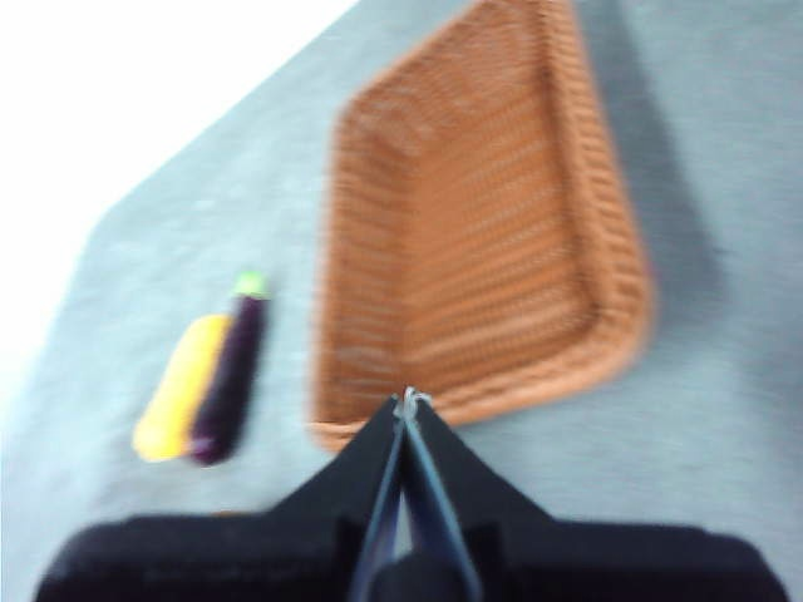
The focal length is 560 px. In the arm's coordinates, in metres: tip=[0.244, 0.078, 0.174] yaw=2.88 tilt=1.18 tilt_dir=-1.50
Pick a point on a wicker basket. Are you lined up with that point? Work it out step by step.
Wicker basket: at (486, 285)
Going straight down, the gripper lands at: (654, 562)
Gap right in the picture ≈ -0.048 m
Gap up in the picture ≈ 0.158 m
Picture right, in the arm's axes = (cos(yaw), sin(yaw)) = (cos(2.88), sin(2.88)) = (-0.966, 0.259)
Picture up, in the arm's axes = (-sin(yaw), cos(yaw)) = (-0.259, -0.966)
Move = gap right * picture right + gap up * picture up = -0.048 * (-0.966, 0.259) + 0.158 * (-0.259, -0.966) = (0.005, -0.165) m
New position = tip + move = (0.244, 0.078) + (0.005, -0.165) = (0.249, -0.087) m
Length of the move = sqrt(0.005^2 + (-0.165)^2) = 0.165 m
Lined up (within 0.02 m)? 0.165 >= 0.02, so no
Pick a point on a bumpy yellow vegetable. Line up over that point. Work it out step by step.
Bumpy yellow vegetable: at (163, 427)
Going straight down, the gripper lands at: (654, 562)
Gap right in the picture ≈ -0.328 m
Gap up in the picture ≈ 0.140 m
Picture right, in the arm's axes = (cos(yaw), sin(yaw)) = (cos(2.88), sin(2.88)) = (-0.966, 0.259)
Picture up, in the arm's axes = (-sin(yaw), cos(yaw)) = (-0.259, -0.966)
Move = gap right * picture right + gap up * picture up = -0.328 * (-0.966, 0.259) + 0.140 * (-0.259, -0.966) = (0.281, -0.220) m
New position = tip + move = (0.244, 0.078) + (0.281, -0.220) = (0.525, -0.142) m
Length of the move = sqrt(0.281^2 + (-0.220)^2) = 0.357 m
Lined up before the move (within 0.02 m)? 0.357 >= 0.02, so no
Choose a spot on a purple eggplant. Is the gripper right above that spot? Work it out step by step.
Purple eggplant: at (223, 406)
Going straight down, the gripper lands at: (654, 562)
Gap right in the picture ≈ -0.290 m
Gap up in the picture ≈ 0.154 m
Picture right, in the arm's axes = (cos(yaw), sin(yaw)) = (cos(2.88), sin(2.88)) = (-0.966, 0.259)
Picture up, in the arm's axes = (-sin(yaw), cos(yaw)) = (-0.259, -0.966)
Move = gap right * picture right + gap up * picture up = -0.290 * (-0.966, 0.259) + 0.154 * (-0.259, -0.966) = (0.240, -0.224) m
New position = tip + move = (0.244, 0.078) + (0.240, -0.224) = (0.484, -0.146) m
Length of the move = sqrt(0.240^2 + (-0.224)^2) = 0.328 m
Lined up (within 0.02 m)? 0.328 >= 0.02, so no
